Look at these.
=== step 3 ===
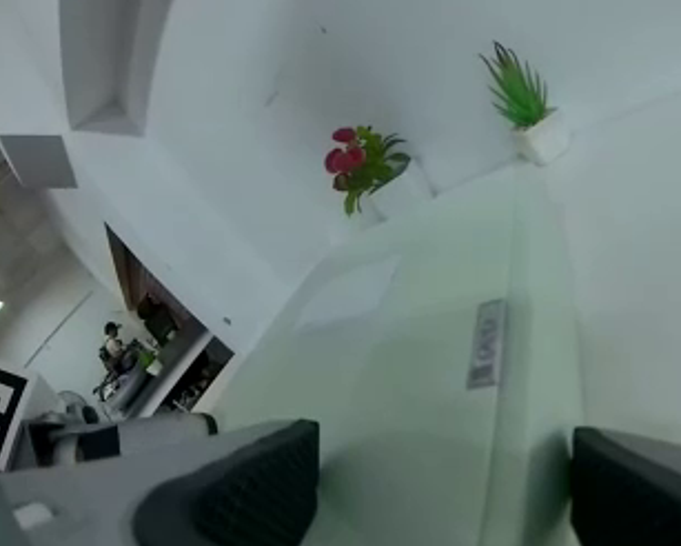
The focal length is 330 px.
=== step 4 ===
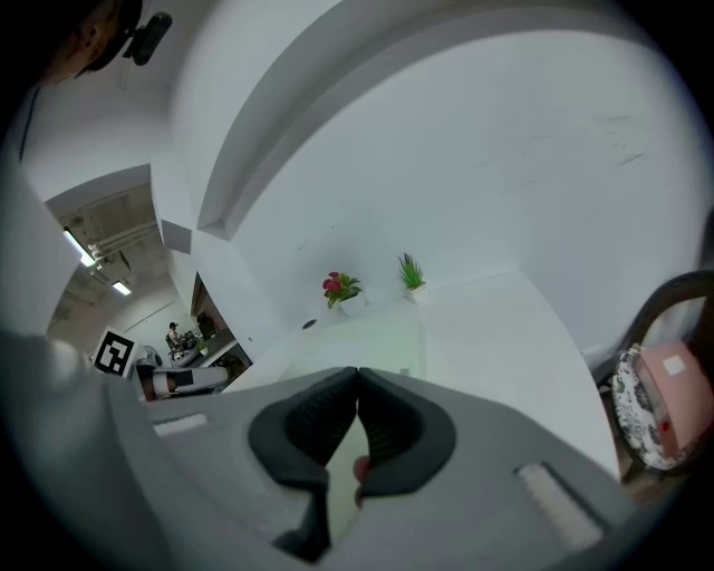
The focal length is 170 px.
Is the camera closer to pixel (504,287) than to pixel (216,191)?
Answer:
Yes
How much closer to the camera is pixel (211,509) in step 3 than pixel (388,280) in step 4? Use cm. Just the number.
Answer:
45.4
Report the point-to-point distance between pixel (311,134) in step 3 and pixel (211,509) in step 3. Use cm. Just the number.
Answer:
57.7
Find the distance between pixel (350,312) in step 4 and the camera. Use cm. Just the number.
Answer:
53.6
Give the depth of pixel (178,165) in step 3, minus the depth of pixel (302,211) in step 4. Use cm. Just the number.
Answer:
42.4
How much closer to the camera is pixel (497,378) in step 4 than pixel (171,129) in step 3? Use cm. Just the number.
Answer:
67.7
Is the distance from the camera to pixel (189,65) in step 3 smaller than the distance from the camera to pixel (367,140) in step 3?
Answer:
No
